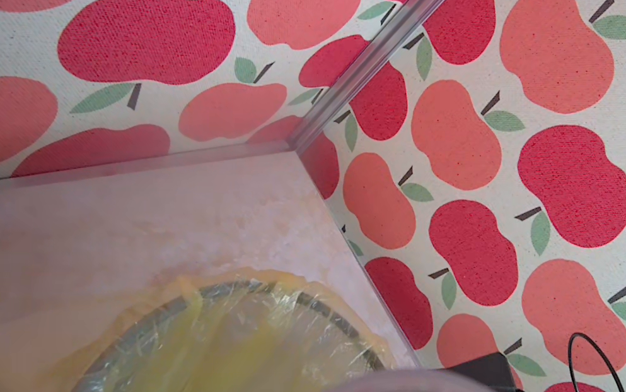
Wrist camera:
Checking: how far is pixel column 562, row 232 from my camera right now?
60.4 cm.
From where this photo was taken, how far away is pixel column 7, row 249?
50.8 cm.
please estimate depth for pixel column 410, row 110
74.4 cm.
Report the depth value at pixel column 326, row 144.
88.5 cm.
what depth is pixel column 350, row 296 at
74.0 cm.
